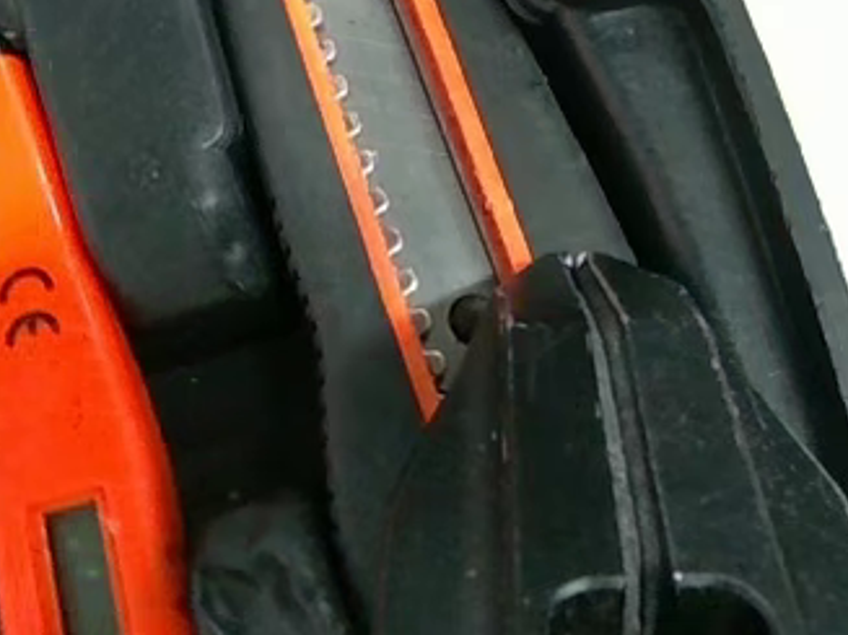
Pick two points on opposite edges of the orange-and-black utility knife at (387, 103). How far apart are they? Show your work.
Real size ≈ 3.0 cm
Opposite edges: (251, 135), (537, 69)
Size in pixels = √((537 − 251)² + (135 − 69)²) = 294 px
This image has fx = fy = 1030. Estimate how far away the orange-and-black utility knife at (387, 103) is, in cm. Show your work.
Depth = focal length × real size / size in pixels = 1030 × 3.0 / 294 = 10.5 cm
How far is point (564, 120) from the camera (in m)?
0.107
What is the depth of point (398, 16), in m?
0.112
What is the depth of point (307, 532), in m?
0.091
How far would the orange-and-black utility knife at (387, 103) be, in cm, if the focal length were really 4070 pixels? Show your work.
Depth = focal length × real size / size in pixels = 4070 × 3.0 / 294 = 41.5 cm
